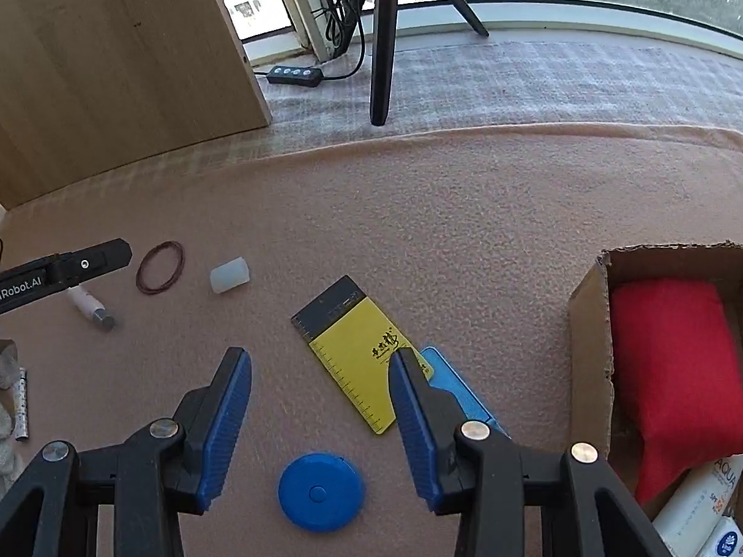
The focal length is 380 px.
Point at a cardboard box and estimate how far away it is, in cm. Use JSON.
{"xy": [586, 313], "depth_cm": 16.3}
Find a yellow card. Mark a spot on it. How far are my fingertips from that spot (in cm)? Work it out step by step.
Where the fingertips would meet: pixel (321, 364), depth ≈ 12.9 cm
Yellow card: pixel (355, 353), depth ≈ 23.0 cm
Forward = object depth - fingertip depth = 23.0 - 12.9 = 10.1 cm
Right of the fingertips ≈ 2.2 cm
Down from the fingertips ≈ 2.1 cm
Distance = √(forward² + right² + down²) = √(10.1² + 2.2² + 2.1²) = 10.5 cm
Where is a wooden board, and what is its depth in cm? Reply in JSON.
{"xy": [71, 18], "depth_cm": 26.3}
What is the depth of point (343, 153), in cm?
31.4
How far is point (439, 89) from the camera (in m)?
0.33
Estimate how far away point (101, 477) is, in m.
0.06
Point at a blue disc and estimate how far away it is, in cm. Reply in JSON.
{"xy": [321, 492], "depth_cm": 18.6}
